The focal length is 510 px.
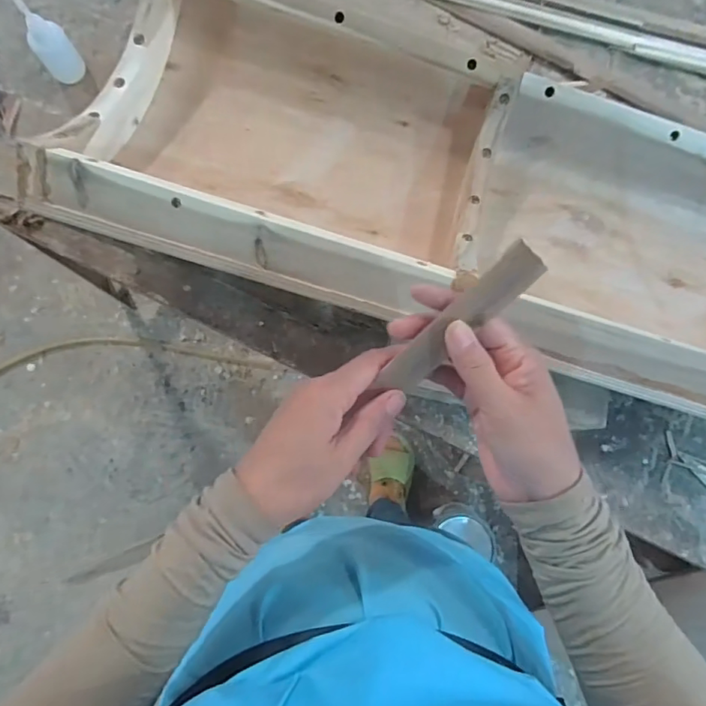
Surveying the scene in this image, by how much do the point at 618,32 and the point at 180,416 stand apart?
1172 mm

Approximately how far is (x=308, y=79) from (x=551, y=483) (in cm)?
46.5

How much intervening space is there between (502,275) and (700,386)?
0.264 m

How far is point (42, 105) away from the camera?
20.66 inches

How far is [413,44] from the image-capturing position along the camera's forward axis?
1.603ft

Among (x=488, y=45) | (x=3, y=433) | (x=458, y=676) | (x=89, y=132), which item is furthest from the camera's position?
(x=3, y=433)

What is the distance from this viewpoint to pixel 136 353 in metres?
1.300

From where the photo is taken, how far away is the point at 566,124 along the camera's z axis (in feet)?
1.675

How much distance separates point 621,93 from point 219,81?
17.41 inches

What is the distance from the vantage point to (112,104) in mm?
462

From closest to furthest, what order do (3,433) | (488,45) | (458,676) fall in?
(458,676)
(488,45)
(3,433)

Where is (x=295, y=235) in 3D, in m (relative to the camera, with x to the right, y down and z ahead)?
(-0.044, -0.092, 0.400)

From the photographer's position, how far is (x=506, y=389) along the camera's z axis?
10.86 inches

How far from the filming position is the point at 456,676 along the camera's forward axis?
0.824 ft

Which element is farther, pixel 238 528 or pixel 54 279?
pixel 54 279

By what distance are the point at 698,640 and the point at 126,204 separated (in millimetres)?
1245

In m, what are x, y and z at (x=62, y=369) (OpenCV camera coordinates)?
(-0.726, 0.042, 1.292)

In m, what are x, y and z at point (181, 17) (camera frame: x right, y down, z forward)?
(-0.173, -0.340, 0.523)

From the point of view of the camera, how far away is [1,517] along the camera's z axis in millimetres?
1225

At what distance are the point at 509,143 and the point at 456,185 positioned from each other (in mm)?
65

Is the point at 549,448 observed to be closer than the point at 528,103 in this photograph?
Yes

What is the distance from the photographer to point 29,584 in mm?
1213
